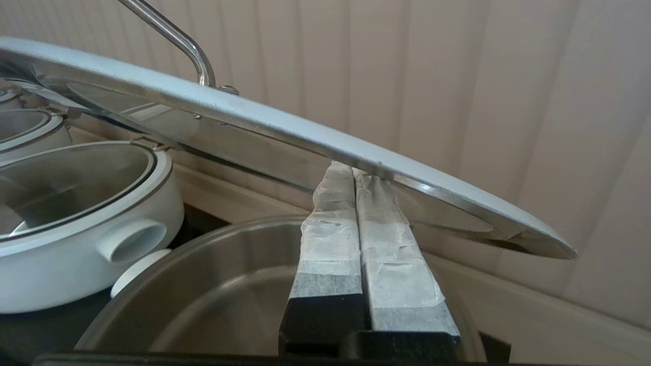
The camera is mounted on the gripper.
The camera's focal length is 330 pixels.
Question: Figure out whether the surface at x=464, y=106 or the surface at x=30, y=158 is nearer the camera.
(a) the surface at x=30, y=158 (b) the surface at x=464, y=106
Answer: b

Question: Say which is more distant from the camera: the surface at x=634, y=248 or the surface at x=336, y=122.
(a) the surface at x=336, y=122 (b) the surface at x=634, y=248
Answer: a

Question: Which has the lower depth value, the surface at x=501, y=107 or the surface at x=372, y=75?
(a) the surface at x=372, y=75 (b) the surface at x=501, y=107
Answer: b

Question: I want to know how far the surface at x=501, y=107 is from the surface at x=30, y=158.
(a) 217 cm (b) 153 cm (c) 108 cm (d) 77 cm
Answer: d

Question: How far is the surface at x=602, y=260 from me, looking through this camera?
(a) 22 cm (b) 35 cm
Answer: b

Question: Length of the straight line joining the surface at x=464, y=106 and the surface at x=336, y=122?
(a) 35 cm (b) 5 cm (c) 18 cm (d) 9 cm
Answer: c

